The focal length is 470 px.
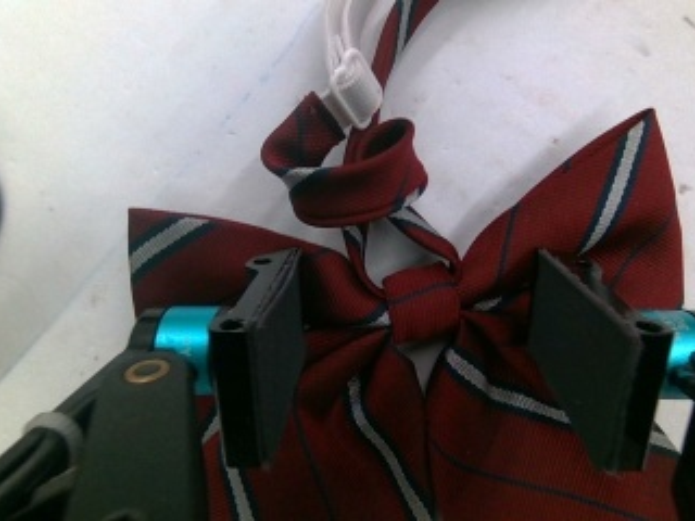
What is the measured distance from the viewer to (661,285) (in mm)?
94

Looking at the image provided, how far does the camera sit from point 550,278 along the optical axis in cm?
8.3

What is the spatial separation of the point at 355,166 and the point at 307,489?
0.072 m

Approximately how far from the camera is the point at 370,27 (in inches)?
4.72

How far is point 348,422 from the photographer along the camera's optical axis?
0.357 feet

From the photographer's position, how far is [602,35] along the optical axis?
119 mm

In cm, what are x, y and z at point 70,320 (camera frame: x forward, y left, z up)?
(11.9, 6.8, -1.5)

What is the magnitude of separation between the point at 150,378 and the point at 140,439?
11 millimetres

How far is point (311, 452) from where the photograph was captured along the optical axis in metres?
0.105

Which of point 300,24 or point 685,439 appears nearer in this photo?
point 685,439

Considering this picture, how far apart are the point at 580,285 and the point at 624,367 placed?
0.053 feet

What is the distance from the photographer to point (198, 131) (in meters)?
0.121

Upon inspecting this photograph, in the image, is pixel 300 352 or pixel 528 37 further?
pixel 528 37

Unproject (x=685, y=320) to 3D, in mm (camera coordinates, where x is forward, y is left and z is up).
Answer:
(73, -55, -10)

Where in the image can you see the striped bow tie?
(520, 261)

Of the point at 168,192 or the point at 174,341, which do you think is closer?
the point at 174,341

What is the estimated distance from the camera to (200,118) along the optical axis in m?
0.121

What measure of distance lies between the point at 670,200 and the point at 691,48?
0.164 ft
